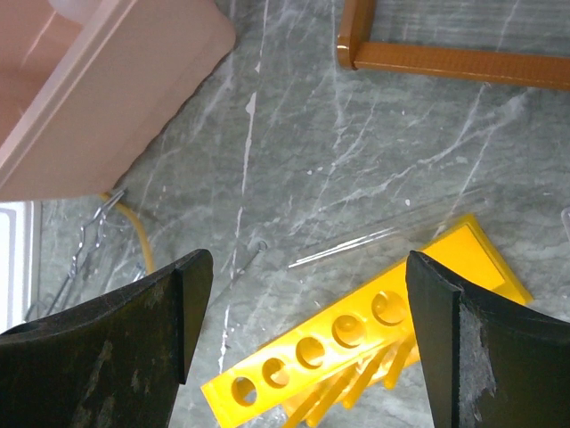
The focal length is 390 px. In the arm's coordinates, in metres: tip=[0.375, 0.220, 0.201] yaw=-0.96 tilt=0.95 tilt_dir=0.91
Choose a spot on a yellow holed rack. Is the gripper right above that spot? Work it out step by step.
Yellow holed rack: at (351, 348)
Going straight down, the gripper lands at: (402, 239)
Error right in the picture: about -0.016 m
Error up in the picture: about -0.066 m
Picture right, in the arm's axes = (cos(yaw), sin(yaw)) = (cos(-0.96), sin(-0.96)) = (0.574, -0.819)
Picture up, in the arm's axes = (-sin(yaw), cos(yaw)) = (0.819, 0.574)
Move = error right * picture right + error up * picture up = -0.016 * (0.574, -0.819) + (-0.066) * (0.819, 0.574) = (-0.063, -0.025) m
Target = tip + move = (0.375, 0.220) + (-0.063, -0.025) = (0.312, 0.195) m
Distance to move = sqrt((-0.063)^2 + (-0.025)^2) = 0.068 m
Lined up (within 0.02 m)? 0.068 >= 0.02, so no
